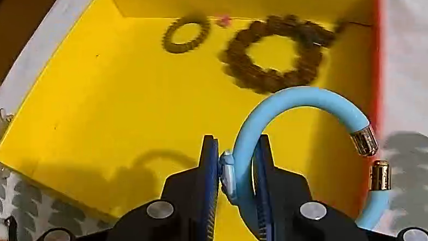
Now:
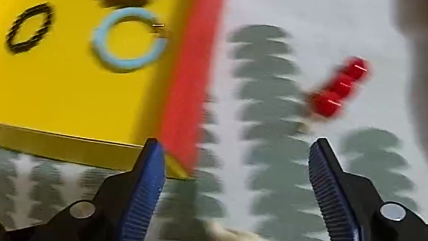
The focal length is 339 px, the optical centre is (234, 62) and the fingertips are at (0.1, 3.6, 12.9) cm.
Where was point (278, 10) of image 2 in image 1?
[423, 115]
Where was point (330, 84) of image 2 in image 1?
out of view
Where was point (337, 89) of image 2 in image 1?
out of view
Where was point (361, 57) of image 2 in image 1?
out of view
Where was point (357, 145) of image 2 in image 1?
out of view
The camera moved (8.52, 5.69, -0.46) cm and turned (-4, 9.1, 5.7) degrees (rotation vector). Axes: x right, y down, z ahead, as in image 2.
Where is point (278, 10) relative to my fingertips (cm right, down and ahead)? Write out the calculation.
In image 1: (423, 115)
Lens distortion: too large to triangulate
Depth ≈ 28.5 cm
Right of the camera = (x - centre x) × depth / focal length = (278 - 234) × 28.5 / 339 = 3.7 cm
Down from the camera = (y - centre y) × depth / focal length = (10 - 62) × 28.5 / 339 = -4.4 cm
From the fingertips = (right, down, depth) - fingertips = (3.7, -4.4, 28.5) - (0.1, 3.6, 12.9) = (3.6, -8.0, 15.6) cm
If I closed now, would that point be between the fingertips? no
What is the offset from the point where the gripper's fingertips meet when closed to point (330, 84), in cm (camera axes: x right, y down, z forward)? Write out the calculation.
In image 1: out of view, so can't triangulate
Depth ≈ 22.9 cm
Right of the camera ≈ 6.6 cm
Down from the camera ≈ 1.6 cm
From the fingertips = (right, down, depth) - fingertips = (6.6, 1.6, 22.9) - (0.1, 3.6, 12.9) = (6.5, -2.0, 10.0) cm
If I closed now, would that point be between the fingertips? no
